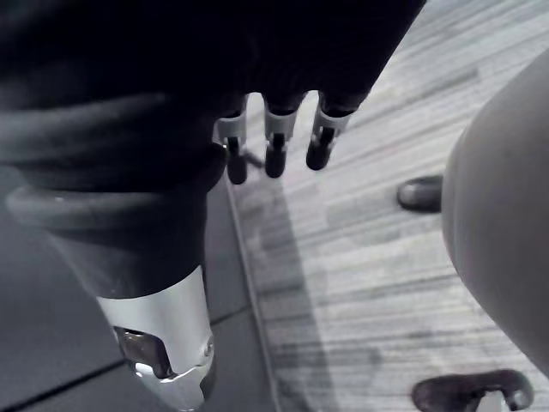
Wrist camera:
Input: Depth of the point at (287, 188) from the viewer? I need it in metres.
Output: Looks like 0.638 metres.
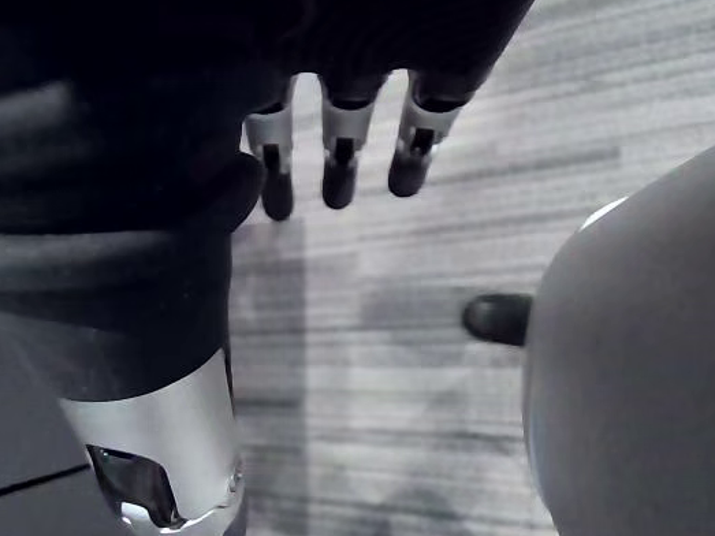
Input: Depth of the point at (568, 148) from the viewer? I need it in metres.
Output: Looks like 0.557 metres.
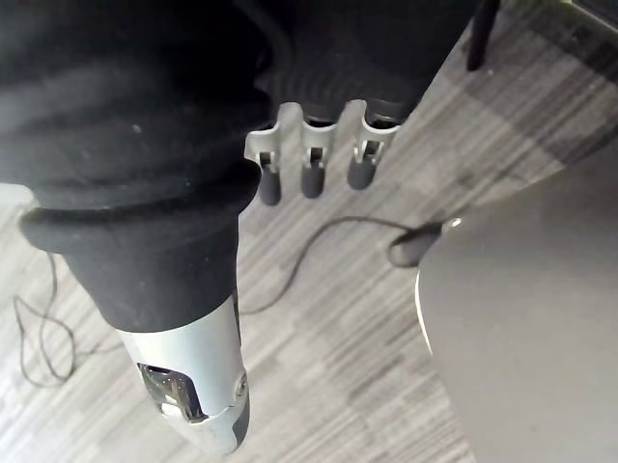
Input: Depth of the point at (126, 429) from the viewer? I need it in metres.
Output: Looks like 0.715 metres.
